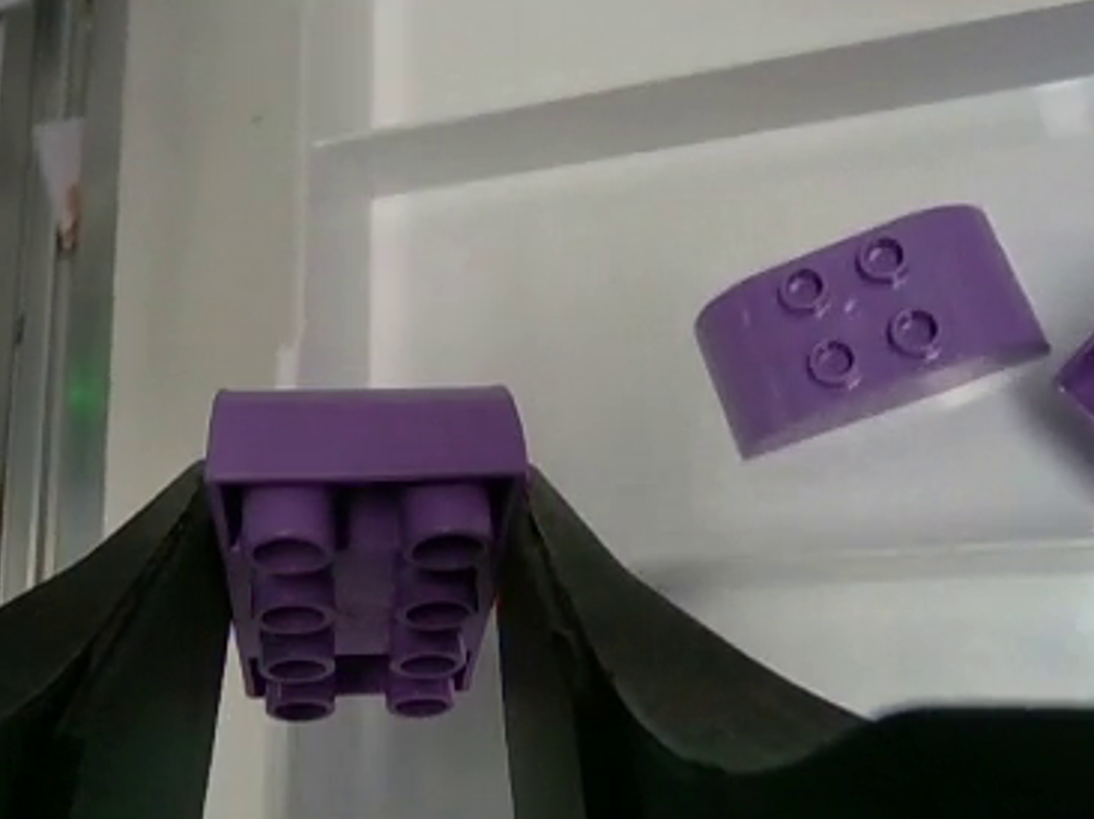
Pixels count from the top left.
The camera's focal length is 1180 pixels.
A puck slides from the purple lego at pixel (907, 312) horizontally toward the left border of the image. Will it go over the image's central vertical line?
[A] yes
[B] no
[A]
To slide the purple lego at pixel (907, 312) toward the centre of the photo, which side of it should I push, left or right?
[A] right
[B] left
[A]
